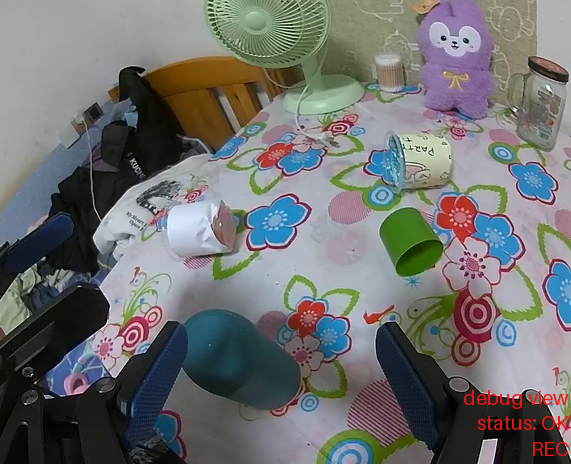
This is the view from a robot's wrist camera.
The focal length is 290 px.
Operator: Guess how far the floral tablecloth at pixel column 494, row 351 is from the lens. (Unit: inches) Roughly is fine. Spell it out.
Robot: Seven inches
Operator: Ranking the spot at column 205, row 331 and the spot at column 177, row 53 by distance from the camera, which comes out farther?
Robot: The spot at column 177, row 53
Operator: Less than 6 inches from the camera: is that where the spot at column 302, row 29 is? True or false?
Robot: False
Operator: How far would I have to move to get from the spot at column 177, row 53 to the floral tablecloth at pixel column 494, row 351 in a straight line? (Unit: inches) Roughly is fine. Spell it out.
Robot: Forty-one inches
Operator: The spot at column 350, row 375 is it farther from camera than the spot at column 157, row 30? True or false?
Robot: False
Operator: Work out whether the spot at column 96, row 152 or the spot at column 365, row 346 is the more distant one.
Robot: The spot at column 96, row 152
